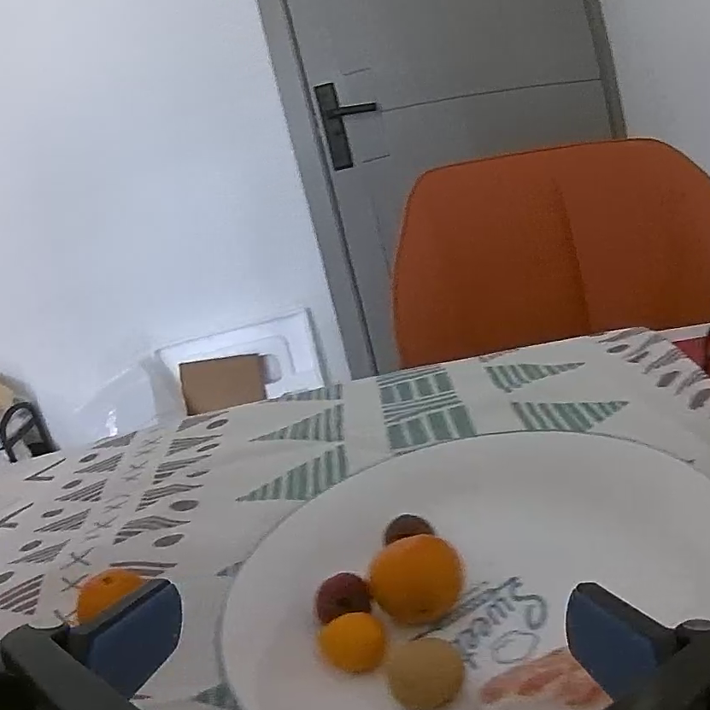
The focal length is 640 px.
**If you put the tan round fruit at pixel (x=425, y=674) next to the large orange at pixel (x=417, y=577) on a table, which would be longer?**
The large orange.

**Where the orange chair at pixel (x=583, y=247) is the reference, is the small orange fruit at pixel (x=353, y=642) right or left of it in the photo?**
Left.

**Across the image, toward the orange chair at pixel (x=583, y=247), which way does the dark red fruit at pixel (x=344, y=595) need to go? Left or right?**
Right.

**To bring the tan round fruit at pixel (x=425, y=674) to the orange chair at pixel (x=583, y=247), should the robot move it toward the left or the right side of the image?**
Right.

